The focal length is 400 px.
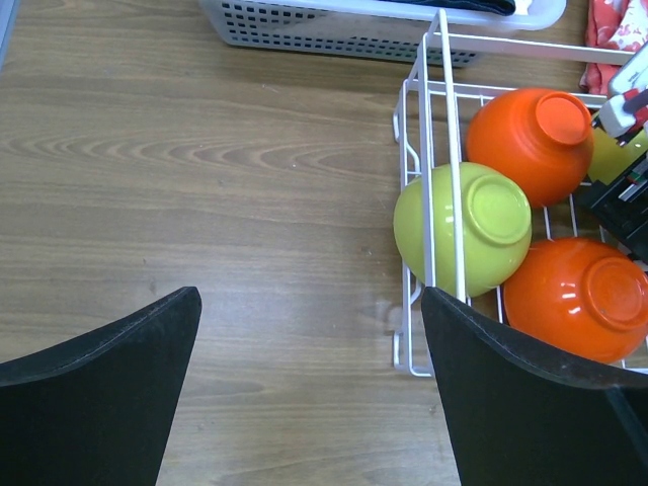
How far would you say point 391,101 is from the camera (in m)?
0.418

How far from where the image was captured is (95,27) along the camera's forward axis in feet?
1.313

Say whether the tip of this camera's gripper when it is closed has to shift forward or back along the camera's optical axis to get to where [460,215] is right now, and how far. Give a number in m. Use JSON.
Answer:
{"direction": "forward", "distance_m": 0.086}

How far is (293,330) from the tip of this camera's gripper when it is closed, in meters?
0.206

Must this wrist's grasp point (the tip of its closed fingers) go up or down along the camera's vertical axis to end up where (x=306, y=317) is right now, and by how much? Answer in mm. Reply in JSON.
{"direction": "down", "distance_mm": 43}

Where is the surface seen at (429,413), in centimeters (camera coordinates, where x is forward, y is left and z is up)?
(34.2, -9.0, -14.4)

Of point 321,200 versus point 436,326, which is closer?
point 436,326

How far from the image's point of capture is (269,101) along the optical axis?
40.1 centimetres

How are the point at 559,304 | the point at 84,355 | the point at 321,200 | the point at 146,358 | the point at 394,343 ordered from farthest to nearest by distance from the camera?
the point at 321,200 → the point at 394,343 → the point at 559,304 → the point at 146,358 → the point at 84,355

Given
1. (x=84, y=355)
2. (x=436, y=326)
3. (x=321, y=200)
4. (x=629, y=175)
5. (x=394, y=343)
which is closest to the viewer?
(x=84, y=355)

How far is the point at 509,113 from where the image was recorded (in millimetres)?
327

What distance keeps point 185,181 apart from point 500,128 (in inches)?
11.14

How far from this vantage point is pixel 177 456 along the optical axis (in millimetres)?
313

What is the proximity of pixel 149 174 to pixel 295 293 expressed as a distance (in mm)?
176

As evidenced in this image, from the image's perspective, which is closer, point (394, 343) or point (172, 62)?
point (394, 343)

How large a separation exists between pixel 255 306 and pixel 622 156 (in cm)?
34.4

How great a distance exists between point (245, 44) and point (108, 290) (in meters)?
0.272

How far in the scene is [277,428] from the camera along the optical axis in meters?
0.326

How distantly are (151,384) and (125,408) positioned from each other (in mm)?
14

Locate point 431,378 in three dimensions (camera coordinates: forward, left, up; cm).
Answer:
(35.0, -9.3, -11.5)

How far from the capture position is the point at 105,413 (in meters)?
0.088

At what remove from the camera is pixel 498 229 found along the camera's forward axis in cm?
27.4

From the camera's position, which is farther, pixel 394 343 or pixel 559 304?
pixel 394 343

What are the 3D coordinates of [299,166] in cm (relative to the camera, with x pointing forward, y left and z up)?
(38.7, 2.7, 7.9)

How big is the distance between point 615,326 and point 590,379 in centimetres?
26.1

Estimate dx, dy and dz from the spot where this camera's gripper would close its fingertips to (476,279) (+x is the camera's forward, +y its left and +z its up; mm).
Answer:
(135, -114, -4)

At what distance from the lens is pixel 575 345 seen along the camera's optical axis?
28.6 cm
